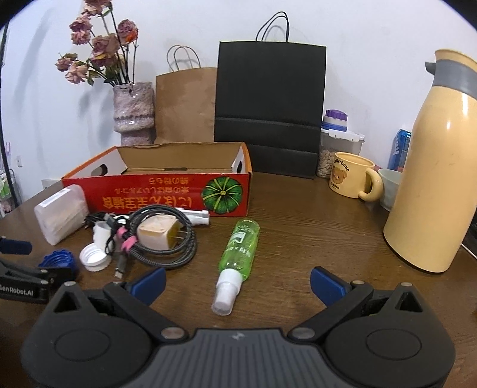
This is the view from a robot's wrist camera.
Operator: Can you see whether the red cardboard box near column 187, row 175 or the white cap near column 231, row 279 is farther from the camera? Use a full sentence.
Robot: Of the red cardboard box near column 187, row 175 and the white cap near column 231, row 279, the one with the larger depth is the red cardboard box.
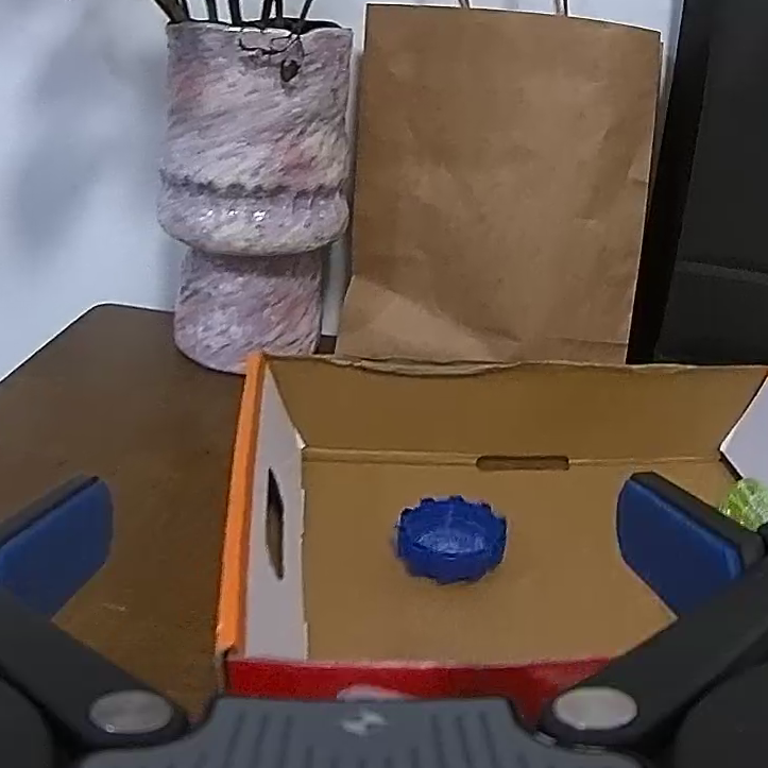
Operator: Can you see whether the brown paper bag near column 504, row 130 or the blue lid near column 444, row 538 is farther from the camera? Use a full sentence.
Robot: Of the brown paper bag near column 504, row 130 and the blue lid near column 444, row 538, the one with the larger depth is the brown paper bag.
